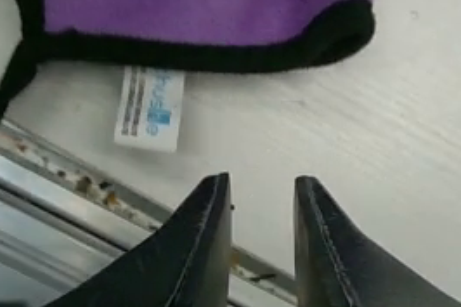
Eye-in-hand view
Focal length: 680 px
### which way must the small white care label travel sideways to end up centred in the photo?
Right

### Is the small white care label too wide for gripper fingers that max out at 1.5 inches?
No

